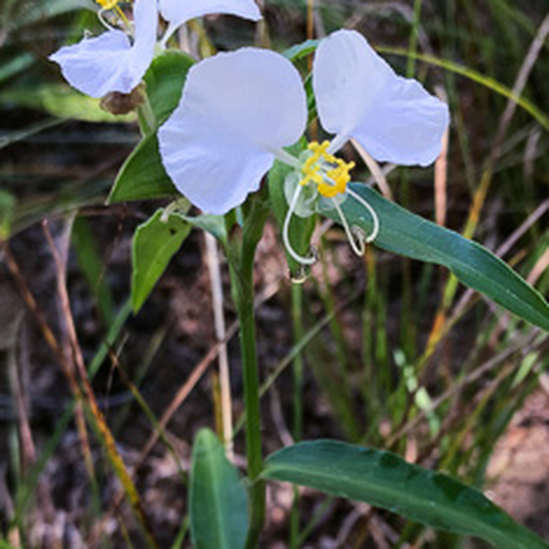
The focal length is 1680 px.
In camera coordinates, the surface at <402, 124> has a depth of 30.3 cm.
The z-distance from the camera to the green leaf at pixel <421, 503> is 34.5 cm.
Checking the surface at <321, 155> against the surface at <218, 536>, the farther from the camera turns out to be the surface at <218, 536>.
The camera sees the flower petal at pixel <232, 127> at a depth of 29.0 cm.
